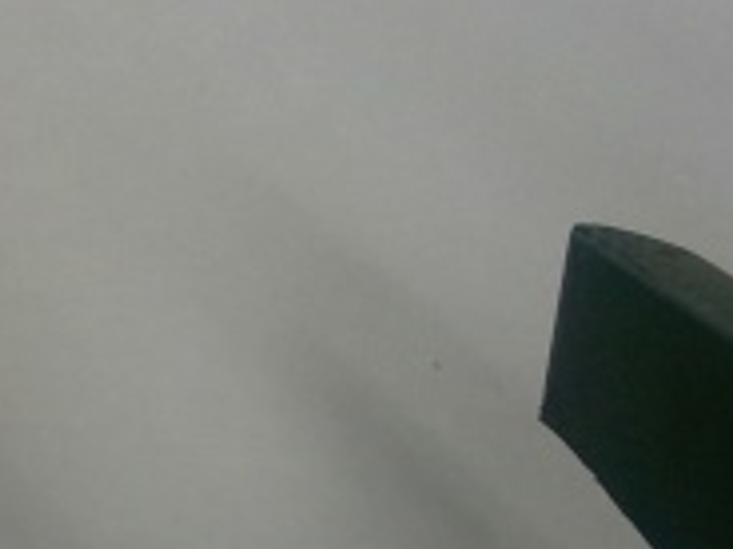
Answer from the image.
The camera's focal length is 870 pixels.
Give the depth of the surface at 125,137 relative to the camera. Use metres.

Approximately 0.190 metres.

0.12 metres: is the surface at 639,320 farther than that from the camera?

No.

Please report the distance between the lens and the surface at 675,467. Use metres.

Approximately 0.088 metres.

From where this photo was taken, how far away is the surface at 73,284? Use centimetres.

Approximately 17.4 centimetres.

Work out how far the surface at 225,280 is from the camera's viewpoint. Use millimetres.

Approximately 172 millimetres.

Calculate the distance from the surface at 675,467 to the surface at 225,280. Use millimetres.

Approximately 103 millimetres.

